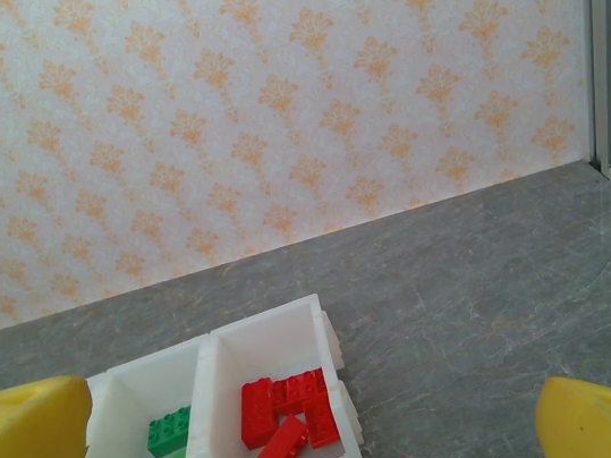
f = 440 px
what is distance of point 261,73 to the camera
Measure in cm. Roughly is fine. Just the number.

61

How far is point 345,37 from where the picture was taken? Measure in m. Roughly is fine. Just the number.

0.58

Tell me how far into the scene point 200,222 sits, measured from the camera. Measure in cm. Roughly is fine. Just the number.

73

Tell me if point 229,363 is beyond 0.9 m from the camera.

No.

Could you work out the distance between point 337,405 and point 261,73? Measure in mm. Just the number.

452

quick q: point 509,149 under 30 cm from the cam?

No.

